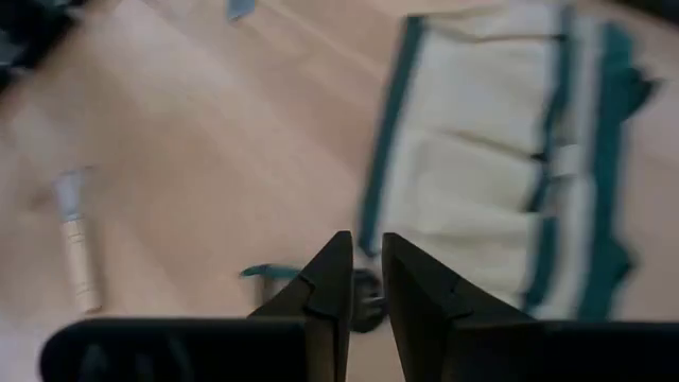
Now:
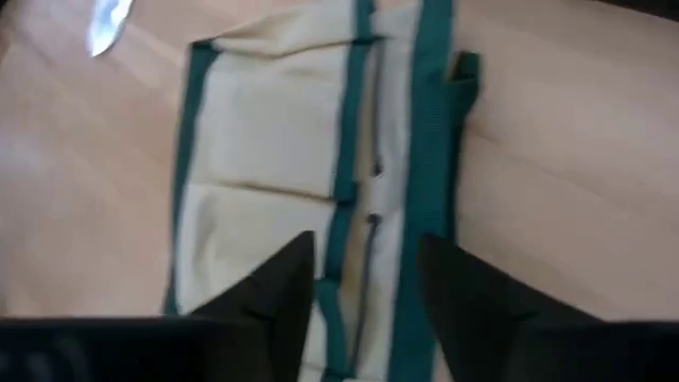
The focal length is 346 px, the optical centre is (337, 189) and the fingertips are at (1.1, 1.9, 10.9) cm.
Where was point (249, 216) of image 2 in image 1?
[453, 160]
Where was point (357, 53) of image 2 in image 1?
[557, 46]
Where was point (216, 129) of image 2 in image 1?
[428, 87]
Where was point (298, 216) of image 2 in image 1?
[497, 167]
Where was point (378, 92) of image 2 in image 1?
[569, 81]
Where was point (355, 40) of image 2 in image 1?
[558, 36]
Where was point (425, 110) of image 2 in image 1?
[609, 100]
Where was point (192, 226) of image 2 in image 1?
[407, 162]
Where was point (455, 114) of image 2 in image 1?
[628, 107]
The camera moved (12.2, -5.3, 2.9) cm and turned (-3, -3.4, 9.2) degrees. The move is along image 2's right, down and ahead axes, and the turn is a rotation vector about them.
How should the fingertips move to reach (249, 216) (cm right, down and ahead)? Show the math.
Match in image 1: (453, 160)
Lens distortion: small
Without the rotation = (453, 160) rotated by (3, 3.4, -9.2) degrees = (469, 120)
Disparity in x = 469 - 249 = 220 px
Pixels from centre = 469 - 337 = 132 px
Depth = (focal length * move right - pixels from centre * move ahead) / disparity = (346 * 12.2 - 132 * 2.9) / 220 = (4221.2 - 382.8) / 220 = 3838.4 / 220 = 17.4 cm
Right of the camera = (x - centre x) * depth / focal length = (249 - 337) * 17.4 / 346 = -4.4 cm
Down from the camera = (y - centre y) * depth / focal length = (216 - 189) * 17.4 / 346 = 1.4 cm
From the fingertips = (right, down, depth) - fingertips = (-4.4, 1.4, 17.4) - (1.1, 1.9, 10.9) = (-5.5, -0.5, 6.5) cm
Between the fingers? no
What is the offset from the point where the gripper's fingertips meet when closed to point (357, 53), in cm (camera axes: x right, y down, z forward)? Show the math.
Match in image 1: (557, 46)
Lens distortion: small
Without the rotation = (557, 46) rotated by (3, 3.4, -9.2) degrees = (564, -20)
Disparity in x = 564 - 357 = 207 px
Pixels from centre = 564 - 337 = 227 px
Depth = (focal length * move right - pixels from centre * move ahead) / disparity = (346 * 12.2 - 227 * 2.9) / 207 = (4221.2 - 658.3) / 207 = 3562.9 / 207 = 17.2 cm
Right of the camera = (x - centre x) * depth / focal length = (357 - 337) * 17.2 / 346 = 1.0 cm
Down from the camera = (y - centre y) * depth / focal length = (53 - 189) * 17.2 / 346 = -6.8 cm
From the fingertips = (right, down, depth) - fingertips = (1.0, -6.8, 17.2) - (1.1, 1.9, 10.9) = (-0.1, -8.7, 6.3) cm
Between the fingers? no
